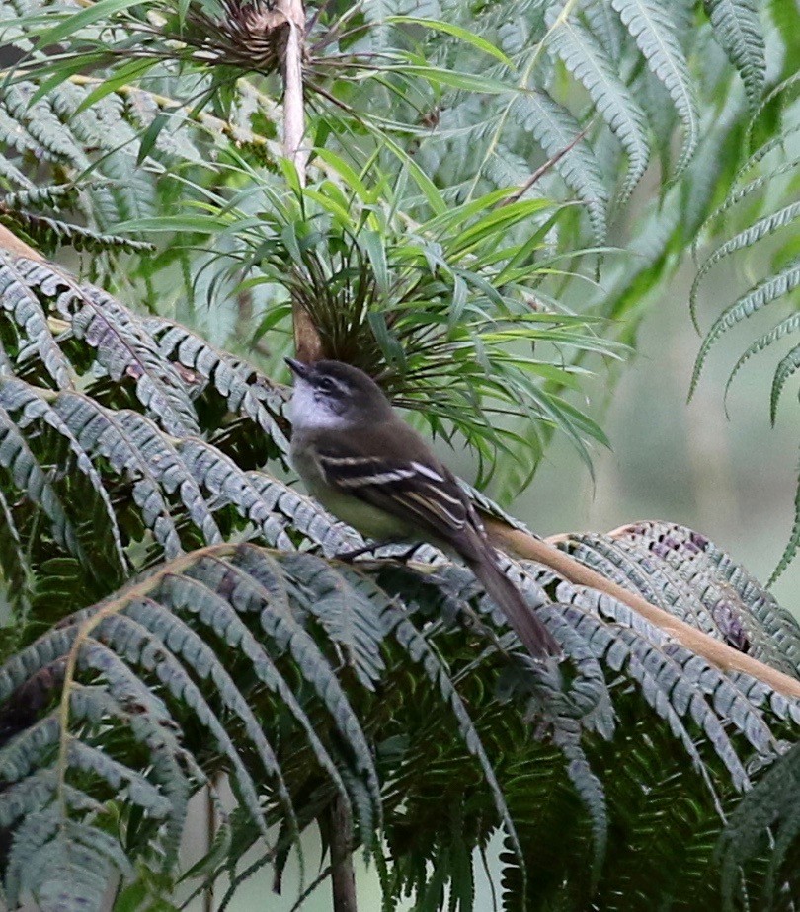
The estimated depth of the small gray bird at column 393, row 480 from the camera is 0.55 m.
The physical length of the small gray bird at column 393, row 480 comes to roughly 0.11 m.
